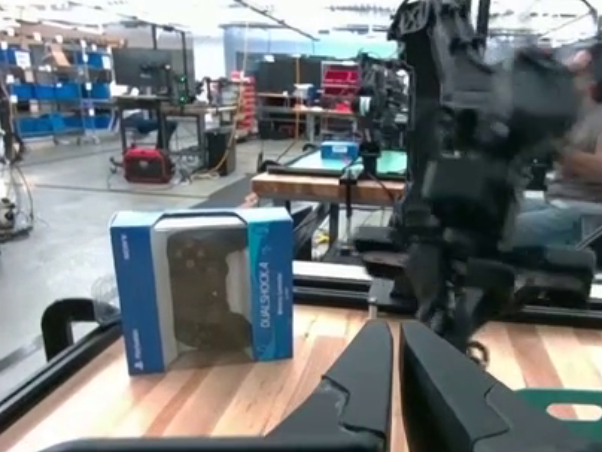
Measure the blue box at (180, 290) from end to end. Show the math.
Real size ≈ 17.5 cm
Opposite edges: (118, 293), (291, 287)
Apparent size = √((291 - 118)² + (293 - 287)²) = 173 px
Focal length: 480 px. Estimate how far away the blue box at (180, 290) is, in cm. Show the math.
Depth = focal length × real size / apparent size = 480 × 17.5 / 173 = 48.6 cm
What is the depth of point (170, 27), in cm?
457.6
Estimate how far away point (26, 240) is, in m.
3.10
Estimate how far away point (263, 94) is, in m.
4.69
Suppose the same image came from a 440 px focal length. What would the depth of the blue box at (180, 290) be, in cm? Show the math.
Depth = focal length × real size / apparent size = 440 × 17.5 / 173 = 44.5 cm
